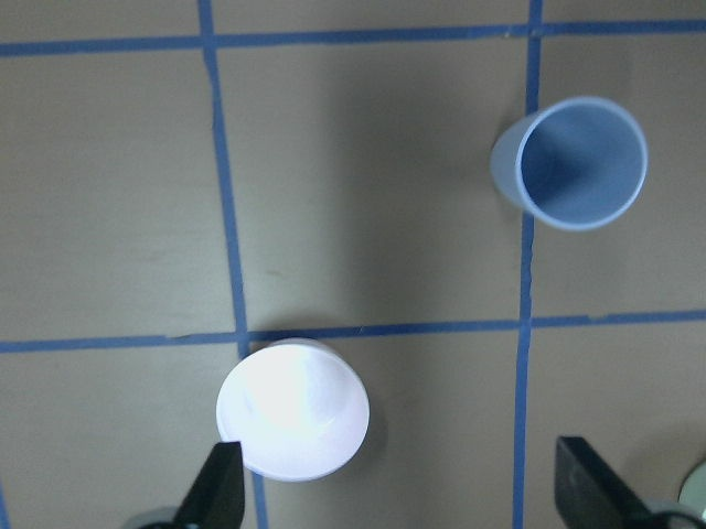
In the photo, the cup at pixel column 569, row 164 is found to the right of the gripper.
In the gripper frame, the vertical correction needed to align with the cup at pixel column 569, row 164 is 10.7 centimetres up.
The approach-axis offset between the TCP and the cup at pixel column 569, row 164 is 23.2 centimetres.
